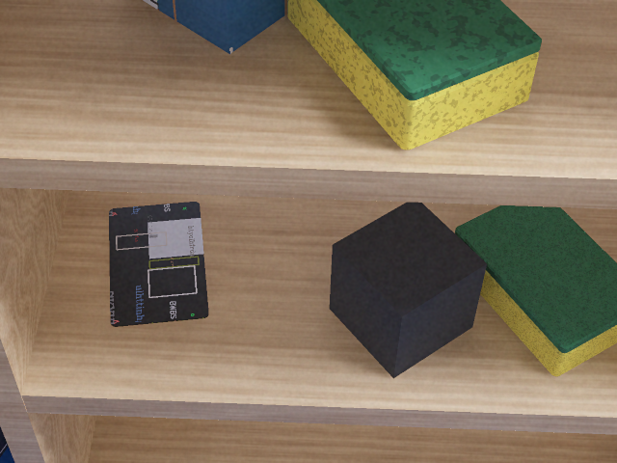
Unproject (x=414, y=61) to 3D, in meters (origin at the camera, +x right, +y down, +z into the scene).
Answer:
(0.041, -0.065, 0.416)

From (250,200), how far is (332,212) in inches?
1.98

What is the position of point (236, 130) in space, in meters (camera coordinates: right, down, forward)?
(-0.029, -0.041, 0.438)

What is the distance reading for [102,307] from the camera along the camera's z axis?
601mm

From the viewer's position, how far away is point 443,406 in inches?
22.16

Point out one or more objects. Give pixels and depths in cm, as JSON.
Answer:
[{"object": "card", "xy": [156, 264], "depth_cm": 61.9}, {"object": "cube", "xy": [405, 285], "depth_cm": 54.2}, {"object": "sponge", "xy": [553, 284], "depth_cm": 57.9}]

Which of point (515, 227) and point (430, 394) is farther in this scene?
point (515, 227)

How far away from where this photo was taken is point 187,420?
0.759 metres

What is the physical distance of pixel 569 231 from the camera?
23.71 inches

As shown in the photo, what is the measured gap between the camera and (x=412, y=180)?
42.8 centimetres

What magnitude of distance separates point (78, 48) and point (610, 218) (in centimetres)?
34.0

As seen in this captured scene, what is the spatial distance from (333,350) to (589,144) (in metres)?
0.205

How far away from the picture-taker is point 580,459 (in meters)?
0.744

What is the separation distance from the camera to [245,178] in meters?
0.430

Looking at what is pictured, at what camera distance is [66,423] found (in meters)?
0.667

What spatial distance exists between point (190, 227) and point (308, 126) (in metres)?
0.213
